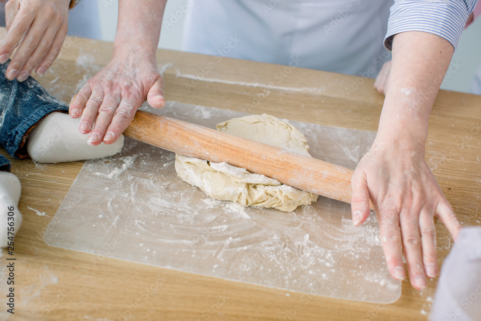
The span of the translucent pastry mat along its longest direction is 16.8 in.
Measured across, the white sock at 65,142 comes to 2.7 in.
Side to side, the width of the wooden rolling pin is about 1.5 in.
